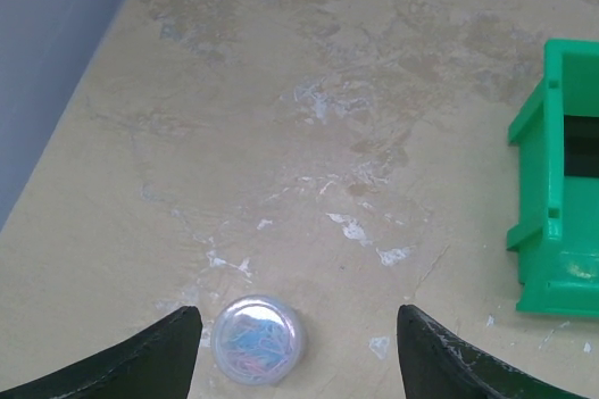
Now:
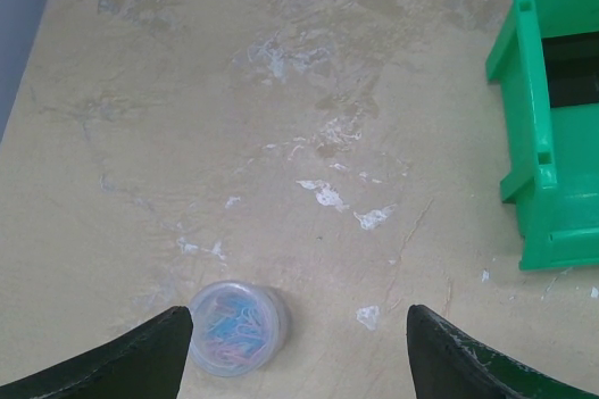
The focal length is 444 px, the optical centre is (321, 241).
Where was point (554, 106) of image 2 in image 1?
[565, 172]
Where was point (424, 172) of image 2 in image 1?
[443, 220]
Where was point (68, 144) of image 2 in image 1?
[114, 151]
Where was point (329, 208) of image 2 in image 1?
[353, 242]
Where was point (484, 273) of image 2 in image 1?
[490, 318]
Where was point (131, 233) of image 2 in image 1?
[163, 241]
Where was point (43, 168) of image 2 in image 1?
[87, 170]
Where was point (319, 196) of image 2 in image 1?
[346, 229]
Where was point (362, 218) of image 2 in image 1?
[383, 255]
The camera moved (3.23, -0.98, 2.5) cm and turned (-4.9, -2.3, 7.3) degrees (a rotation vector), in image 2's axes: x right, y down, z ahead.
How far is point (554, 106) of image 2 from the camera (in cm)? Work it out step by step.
Match in image 1: (565, 172)
Lens distortion: small
Without the rotation = (565, 172) rotated by (4.9, 2.3, -7.3) degrees = (580, 97)
Parallax in x = 580 - 554 = 26 px
Pixels from centre = 580 - 321 = 259 px
Depth = (focal length * move right - pixels from centre * move ahead) / parallax = (444 * 3.23 - 259 * 2.5) / 26 = (1434.12 - 647.5) / 26 = 786.62 / 26 = 30.3 cm
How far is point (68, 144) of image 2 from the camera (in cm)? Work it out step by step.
Match in image 1: (114, 151)
Lens distortion: small
Without the rotation = (114, 151) rotated by (4.9, 2.3, -7.3) degrees = (120, 139)
Parallax in x = 120 - 68 = 52 px
Pixels from centre = 120 - 321 = -201 px
Depth = (focal length * move right - pixels from centre * move ahead) / parallax = (444 * 3.23 - (-201) * 2.5) / 52 = (1434.12 - (-502.5)) / 52 = 1936.62 / 52 = 37.2 cm
